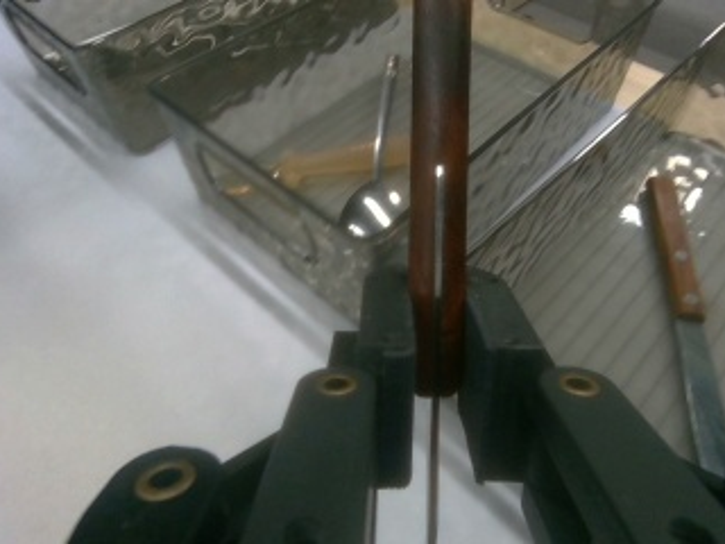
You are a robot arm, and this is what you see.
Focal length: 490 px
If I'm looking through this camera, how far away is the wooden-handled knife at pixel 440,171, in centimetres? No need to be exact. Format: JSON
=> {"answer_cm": 9}
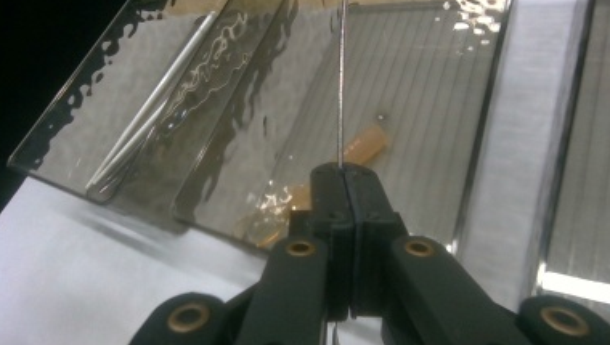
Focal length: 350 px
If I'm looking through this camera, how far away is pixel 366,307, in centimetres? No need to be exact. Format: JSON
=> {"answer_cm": 8}
